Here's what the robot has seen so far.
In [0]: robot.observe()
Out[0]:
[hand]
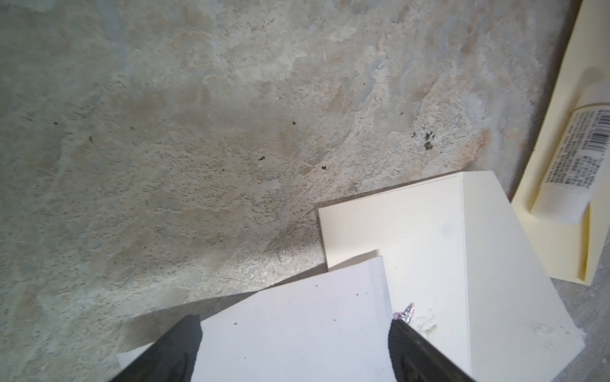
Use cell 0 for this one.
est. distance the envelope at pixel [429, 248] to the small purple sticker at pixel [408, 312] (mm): 48
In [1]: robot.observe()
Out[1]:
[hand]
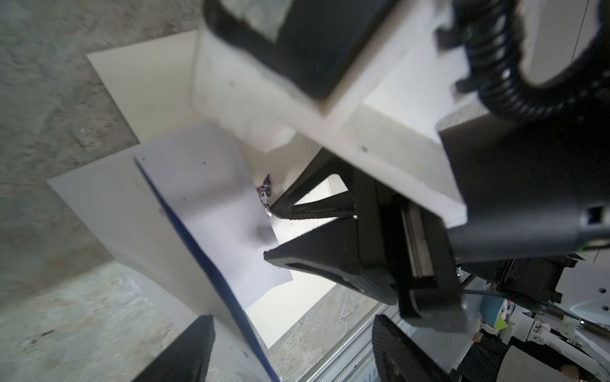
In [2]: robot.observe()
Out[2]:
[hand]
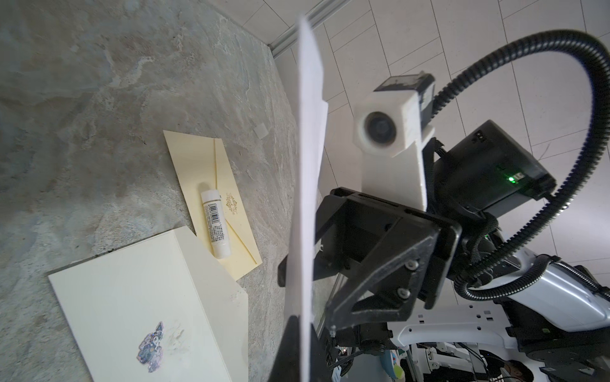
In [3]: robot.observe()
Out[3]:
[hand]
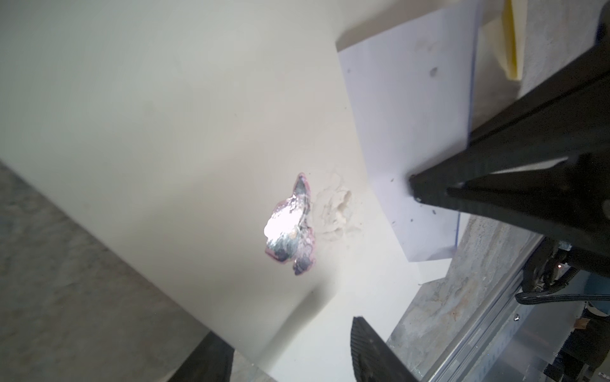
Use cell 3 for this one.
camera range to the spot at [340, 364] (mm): 131
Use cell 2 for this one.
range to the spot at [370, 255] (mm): 129
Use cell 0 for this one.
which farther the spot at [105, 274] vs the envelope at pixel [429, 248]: envelope at pixel [429, 248]
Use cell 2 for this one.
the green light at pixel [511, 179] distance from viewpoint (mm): 158
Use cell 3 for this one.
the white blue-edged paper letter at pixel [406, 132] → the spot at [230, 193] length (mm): 81
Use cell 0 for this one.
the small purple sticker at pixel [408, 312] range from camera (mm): 160
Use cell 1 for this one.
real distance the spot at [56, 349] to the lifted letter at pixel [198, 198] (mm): 98
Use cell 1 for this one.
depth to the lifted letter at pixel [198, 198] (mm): 129
